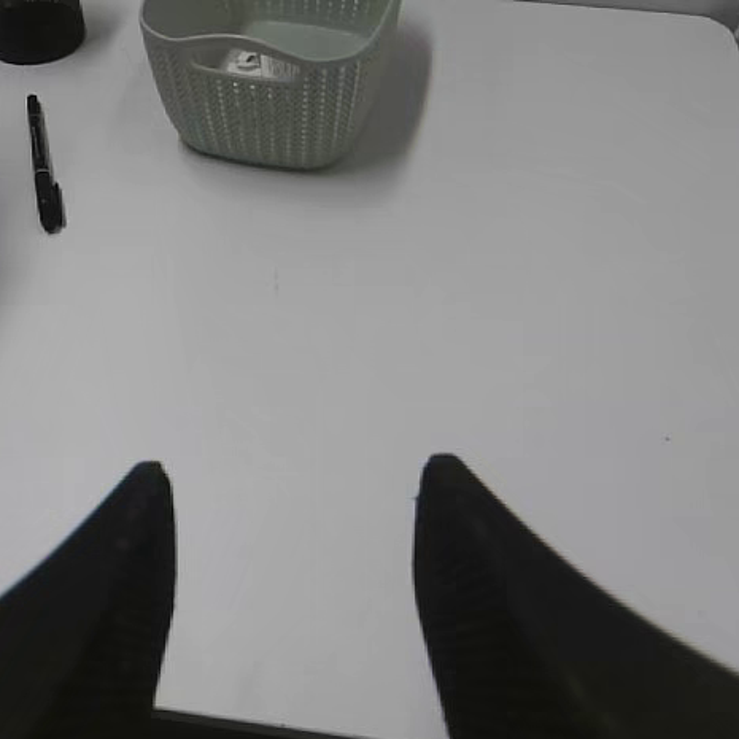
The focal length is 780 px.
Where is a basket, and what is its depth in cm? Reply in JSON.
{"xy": [274, 88], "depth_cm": 45.9}
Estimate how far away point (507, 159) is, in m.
0.524
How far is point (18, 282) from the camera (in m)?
0.452
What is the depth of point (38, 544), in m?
0.353
